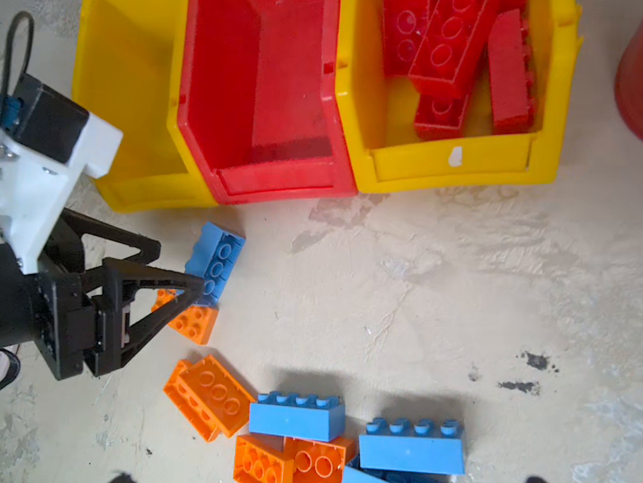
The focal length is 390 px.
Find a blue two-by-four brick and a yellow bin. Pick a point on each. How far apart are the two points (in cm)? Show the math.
Blue two-by-four brick: pixel (295, 415), depth ≈ 27.1 cm
Yellow bin: pixel (394, 161), depth ≈ 24.7 cm
Gap across the image ≈ 17.1 cm
Depth gap = 27.1 - 24.7 = 2.4 cm
Distance = √(gap across the image² + depth gap²) = √(17.1² + 2.4²) = 17.3 cm
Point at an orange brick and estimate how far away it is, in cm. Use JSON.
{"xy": [321, 459], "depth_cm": 27.2}
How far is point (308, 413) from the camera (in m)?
0.267
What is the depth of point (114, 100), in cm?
35.2
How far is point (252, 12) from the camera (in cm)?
33.7
